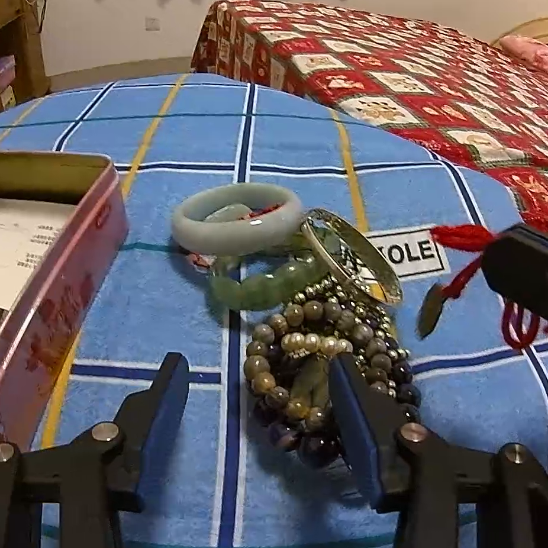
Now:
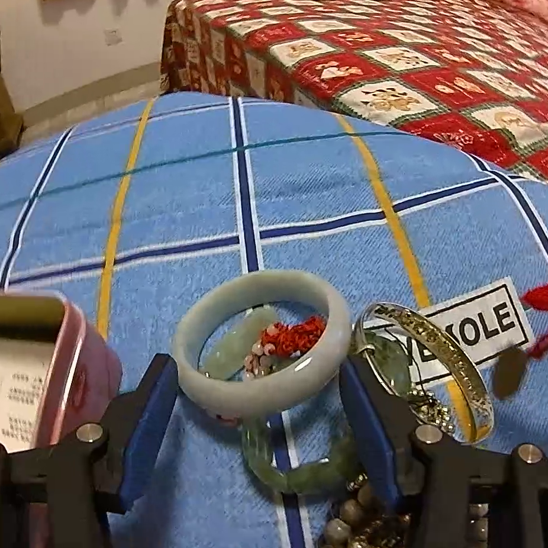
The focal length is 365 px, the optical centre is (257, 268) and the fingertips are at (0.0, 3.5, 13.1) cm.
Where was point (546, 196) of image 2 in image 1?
[481, 181]
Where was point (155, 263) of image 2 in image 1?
[169, 172]
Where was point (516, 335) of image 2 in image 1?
[435, 263]
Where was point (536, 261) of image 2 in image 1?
[460, 218]
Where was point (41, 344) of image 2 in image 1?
[69, 205]
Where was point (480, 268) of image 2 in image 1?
[413, 215]
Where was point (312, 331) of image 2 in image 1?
[271, 209]
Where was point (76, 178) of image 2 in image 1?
[117, 113]
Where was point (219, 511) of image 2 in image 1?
[177, 327]
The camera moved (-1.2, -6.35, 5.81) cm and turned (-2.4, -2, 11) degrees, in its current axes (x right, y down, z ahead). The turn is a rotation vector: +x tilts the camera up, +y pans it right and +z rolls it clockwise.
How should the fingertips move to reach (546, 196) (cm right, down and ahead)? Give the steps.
Same point in image 1: (481, 181)
Lens distortion: too large to triangulate
Estimated depth ≈ 16.3 cm
Right of the camera ≈ 17.2 cm
Down from the camera ≈ -4.2 cm
Offset = (right, down, depth) − fingertips = (17.2, -4.2, 16.3) − (0.0, 3.5, 13.1) = (17.2, -7.7, 3.2) cm
Is that point where the fingertips would close? no
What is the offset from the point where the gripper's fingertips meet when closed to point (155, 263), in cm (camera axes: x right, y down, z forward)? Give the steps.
Same point in image 1: (169, 172)
Lens distortion: small
With the camera's turn undone = (169, 172) rotated by (2.4, 2, -11) degrees = (163, 174)
Parallax in y = 174 − 263 = -89 px
Pixels from centre = 174 − 268 = -94 px
Depth = (focal length × move down − pixels from centre × move ahead) / parallax = (365 × (-6.35) − (-94) × 5.81) / (-89) = (-2317.75 − (-546.14)) / (-89) = -1771.61 / (-89) = 19.9 cm
Right of the camera = (x − centre x) × depth / focal length = (155 − 257) × 19.9 / 365 = -5.6 cm
Down from the camera = (y − centre y) × depth / focal length = (263 − 268) × 19.9 / 365 = -0.3 cm
Offset = (right, down, depth) − fingertips = (-5.6, -0.3, 19.9) − (0.0, 3.5, 13.1) = (-5.6, -3.8, 6.8) cm
Is that point where the fingertips would close? no
